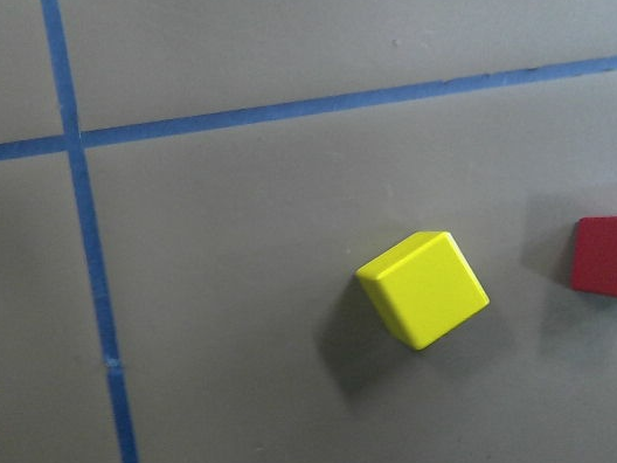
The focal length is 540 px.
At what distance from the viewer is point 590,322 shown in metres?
0.37

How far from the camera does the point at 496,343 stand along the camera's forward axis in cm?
35.9

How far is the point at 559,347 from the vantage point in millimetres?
366

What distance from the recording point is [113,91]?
1.053 feet

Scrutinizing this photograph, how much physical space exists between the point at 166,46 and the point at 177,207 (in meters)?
0.10

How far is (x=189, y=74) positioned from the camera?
0.33 metres

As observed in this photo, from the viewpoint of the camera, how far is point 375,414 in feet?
1.14

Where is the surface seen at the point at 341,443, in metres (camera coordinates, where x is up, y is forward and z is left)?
(-0.134, 0.343, -0.021)

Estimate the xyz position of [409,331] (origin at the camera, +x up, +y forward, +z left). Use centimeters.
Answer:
(-5.5, 30.0, -5.6)

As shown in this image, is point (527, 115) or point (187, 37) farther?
point (527, 115)

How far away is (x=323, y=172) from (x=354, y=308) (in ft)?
0.29

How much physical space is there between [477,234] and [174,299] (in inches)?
7.77

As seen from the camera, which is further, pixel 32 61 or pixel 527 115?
pixel 527 115

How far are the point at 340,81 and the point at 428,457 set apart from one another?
0.812 ft

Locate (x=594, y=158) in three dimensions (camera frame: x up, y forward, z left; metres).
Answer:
(0.050, 0.371, -0.194)

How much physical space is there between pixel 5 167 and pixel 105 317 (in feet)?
0.34

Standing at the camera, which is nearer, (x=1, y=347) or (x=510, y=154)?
(x=1, y=347)

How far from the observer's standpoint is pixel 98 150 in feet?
1.05

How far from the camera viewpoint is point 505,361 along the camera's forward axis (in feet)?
1.18

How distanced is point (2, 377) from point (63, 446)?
0.05 m

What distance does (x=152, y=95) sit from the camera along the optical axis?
1.064ft
